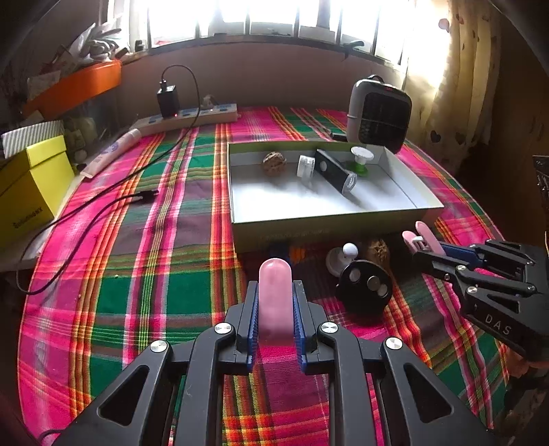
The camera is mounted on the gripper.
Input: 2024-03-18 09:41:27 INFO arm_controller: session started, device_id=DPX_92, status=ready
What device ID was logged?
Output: The logged device ID is DPX_92.
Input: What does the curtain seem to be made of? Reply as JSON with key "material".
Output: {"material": "fabric"}
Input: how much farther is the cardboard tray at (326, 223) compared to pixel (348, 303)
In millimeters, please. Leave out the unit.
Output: 25
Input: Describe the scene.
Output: A gripper holds a pink object above a table with a bright plaid covering. A shallow box of small items sits on the table, and another black robot arm reaches in from the right. Behind it are a power strip, a curtain and a bright window.
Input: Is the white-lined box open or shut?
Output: Open at the top
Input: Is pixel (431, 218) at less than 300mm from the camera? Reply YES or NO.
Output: YES
